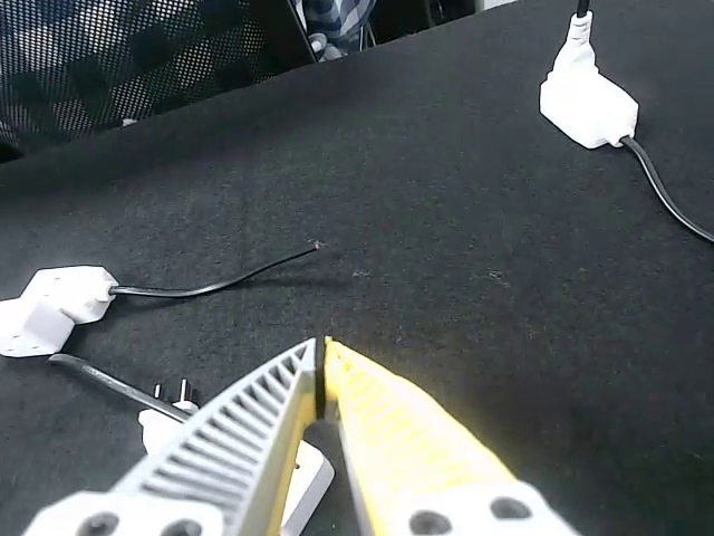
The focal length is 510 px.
Prompt: Tell me the distance from the viewpoint to the white outlet socket @ (x=50, y=307).
Response: 10.7 inches.

Prompt: How far would I have to move to get from the matte black cloth @ (x=424, y=247) to the white two-prong plug @ (x=157, y=419) in a straight line?
Response: 5.8 inches.

Prompt: Compute the depth of point (x=690, y=180) in camera coordinates.
Response: 9.4 inches.

Prompt: Between the matte black cloth @ (x=424, y=247) and the white two-prong plug @ (x=157, y=419), which is at greater depth?
Response: The matte black cloth.

Prompt: Depth to point (x=34, y=509), please.
Response: 8.7 inches.

